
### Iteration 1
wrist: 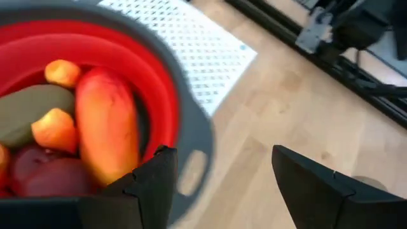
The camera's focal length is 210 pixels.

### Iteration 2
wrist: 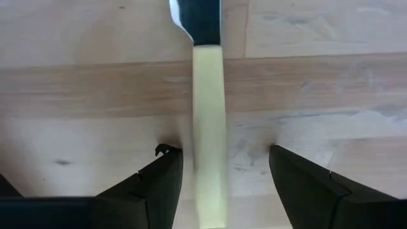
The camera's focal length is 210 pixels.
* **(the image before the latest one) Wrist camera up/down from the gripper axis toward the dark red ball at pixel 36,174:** down
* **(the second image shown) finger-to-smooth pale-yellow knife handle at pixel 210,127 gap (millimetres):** 28
